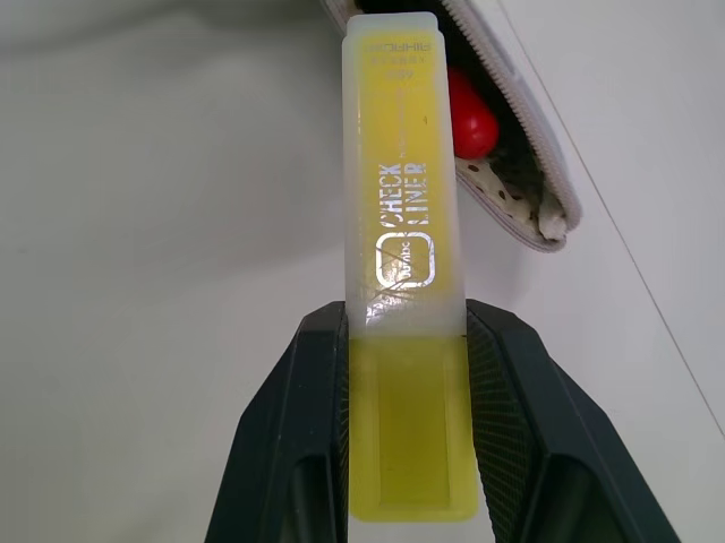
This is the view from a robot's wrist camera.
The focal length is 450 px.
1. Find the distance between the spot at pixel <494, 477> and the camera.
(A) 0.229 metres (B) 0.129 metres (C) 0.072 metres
(C) 0.072 metres
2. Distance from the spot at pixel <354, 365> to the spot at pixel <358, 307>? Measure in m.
0.012 metres
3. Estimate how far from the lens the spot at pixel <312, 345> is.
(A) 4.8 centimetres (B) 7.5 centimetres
(B) 7.5 centimetres
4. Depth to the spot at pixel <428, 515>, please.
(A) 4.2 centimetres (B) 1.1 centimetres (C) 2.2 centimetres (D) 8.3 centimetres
(D) 8.3 centimetres
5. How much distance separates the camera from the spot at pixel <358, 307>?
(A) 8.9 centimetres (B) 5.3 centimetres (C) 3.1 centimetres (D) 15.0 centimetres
(A) 8.9 centimetres
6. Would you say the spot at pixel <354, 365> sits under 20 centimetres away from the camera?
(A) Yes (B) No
(A) Yes
